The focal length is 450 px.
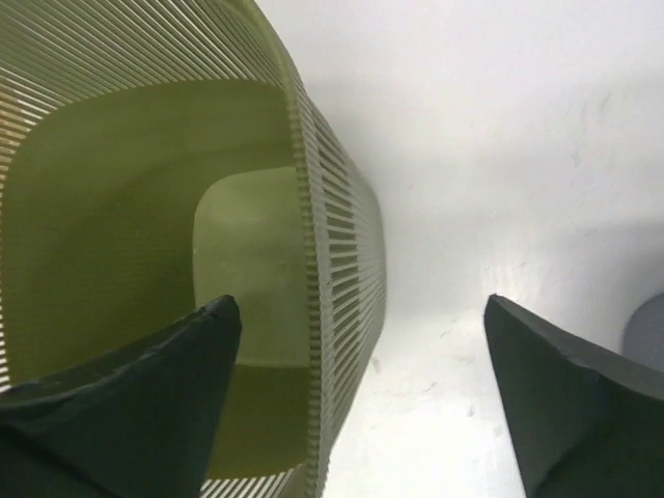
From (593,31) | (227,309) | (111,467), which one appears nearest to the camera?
(111,467)

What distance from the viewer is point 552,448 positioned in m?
0.092

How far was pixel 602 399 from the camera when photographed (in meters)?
0.072

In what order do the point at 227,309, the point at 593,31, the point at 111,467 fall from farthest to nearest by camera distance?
the point at 593,31 > the point at 227,309 > the point at 111,467

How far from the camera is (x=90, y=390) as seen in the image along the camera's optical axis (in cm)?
7.4

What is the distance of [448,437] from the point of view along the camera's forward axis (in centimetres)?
41.4

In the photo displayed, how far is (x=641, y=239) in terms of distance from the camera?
1.220 feet

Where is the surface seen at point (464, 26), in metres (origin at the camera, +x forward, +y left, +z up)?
(0.418, -0.129, 0.216)

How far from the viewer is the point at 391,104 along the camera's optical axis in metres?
0.431

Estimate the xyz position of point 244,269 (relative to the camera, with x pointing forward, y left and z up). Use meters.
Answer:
(0.451, 0.087, -0.020)

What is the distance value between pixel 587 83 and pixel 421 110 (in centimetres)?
15.4

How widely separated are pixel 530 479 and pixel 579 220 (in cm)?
34.2

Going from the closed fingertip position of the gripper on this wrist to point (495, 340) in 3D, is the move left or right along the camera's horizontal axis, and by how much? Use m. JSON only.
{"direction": "right", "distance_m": 0.041}

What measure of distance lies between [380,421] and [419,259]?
164 mm

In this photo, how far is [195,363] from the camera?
4.38 inches

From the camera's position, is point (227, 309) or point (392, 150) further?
point (392, 150)

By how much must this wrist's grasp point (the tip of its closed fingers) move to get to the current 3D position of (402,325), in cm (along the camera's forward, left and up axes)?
(27.6, -5.9, -5.5)

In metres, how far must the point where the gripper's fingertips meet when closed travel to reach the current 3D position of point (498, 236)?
0.297

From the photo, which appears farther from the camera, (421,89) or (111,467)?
(421,89)

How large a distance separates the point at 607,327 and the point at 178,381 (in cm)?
40.0

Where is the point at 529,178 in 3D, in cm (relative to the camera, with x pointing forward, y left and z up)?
(39.8, -18.4, 6.5)

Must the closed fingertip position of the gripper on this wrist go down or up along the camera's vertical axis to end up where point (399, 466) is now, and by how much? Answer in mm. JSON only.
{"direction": "down", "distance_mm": 194}

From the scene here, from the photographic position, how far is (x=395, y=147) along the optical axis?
1.408 ft

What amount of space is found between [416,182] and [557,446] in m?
0.352

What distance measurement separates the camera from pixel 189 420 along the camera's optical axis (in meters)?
0.107

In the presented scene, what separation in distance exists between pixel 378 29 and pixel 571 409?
0.434m

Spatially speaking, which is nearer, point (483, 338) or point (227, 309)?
point (227, 309)
